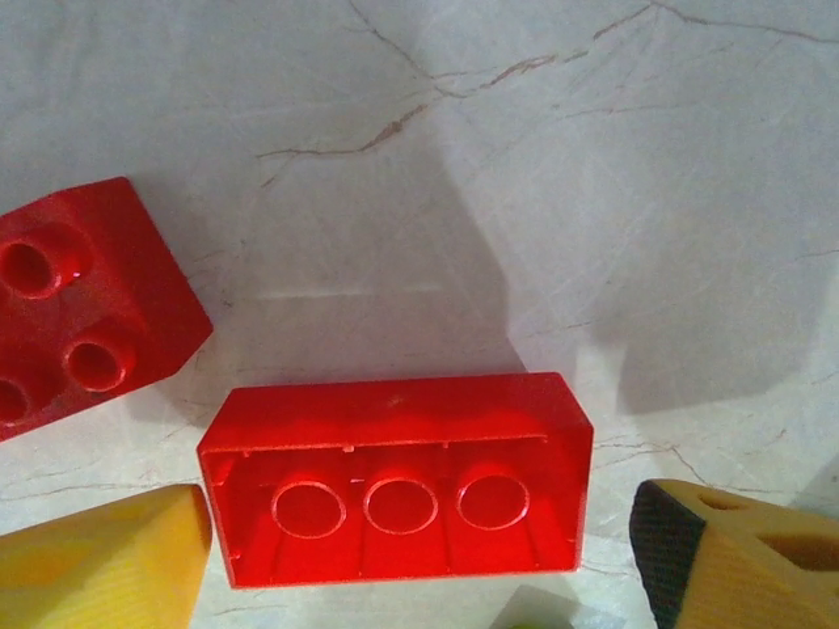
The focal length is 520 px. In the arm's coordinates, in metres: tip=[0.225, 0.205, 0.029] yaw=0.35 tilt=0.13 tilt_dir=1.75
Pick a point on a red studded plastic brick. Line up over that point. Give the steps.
Red studded plastic brick: pixel (443, 477)
Where the gripper would land: (421, 510)
Error right in the image ≈ 0.004 m
Error up in the image ≈ 0.009 m
Image right, in the arm's axes = (cos(yaw), sin(yaw)) = (cos(0.35), sin(0.35)) = (0.939, 0.343)
Image up, in the arm's axes = (-sin(yaw), cos(yaw)) = (-0.343, 0.939)
Move = error right × image right + error up × image up = 0.004 × (0.939, 0.343) + 0.009 × (-0.343, 0.939) = (0.001, 0.010) m
New position = tip + move = (0.225, 0.205) + (0.001, 0.010) = (0.226, 0.215) m
Distance to move = √(0.001² + 0.010²) = 0.010 m
Lined up before moving (within 0.02 m)? 0.010 < 0.02, so yes
